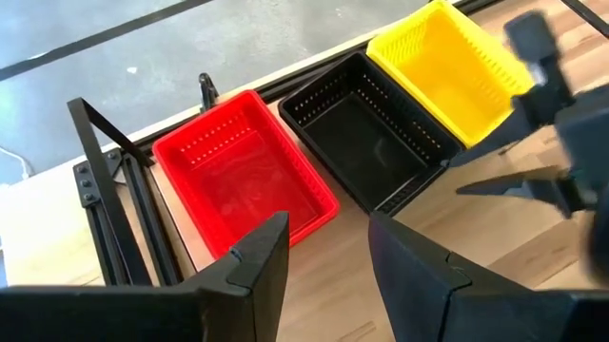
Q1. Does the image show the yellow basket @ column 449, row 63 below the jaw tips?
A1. No

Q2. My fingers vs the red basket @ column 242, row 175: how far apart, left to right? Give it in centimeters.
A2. Left by 8.5 cm

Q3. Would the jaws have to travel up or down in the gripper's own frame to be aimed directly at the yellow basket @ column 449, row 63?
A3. Up

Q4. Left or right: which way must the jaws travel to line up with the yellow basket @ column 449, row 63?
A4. Right

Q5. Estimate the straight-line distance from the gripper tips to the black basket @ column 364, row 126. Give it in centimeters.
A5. 29.0 cm

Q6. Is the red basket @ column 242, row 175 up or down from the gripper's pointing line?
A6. Down

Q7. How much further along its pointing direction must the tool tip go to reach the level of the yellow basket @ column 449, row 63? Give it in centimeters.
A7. 31.5 cm

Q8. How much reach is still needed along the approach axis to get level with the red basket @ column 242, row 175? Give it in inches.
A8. 9.3 in

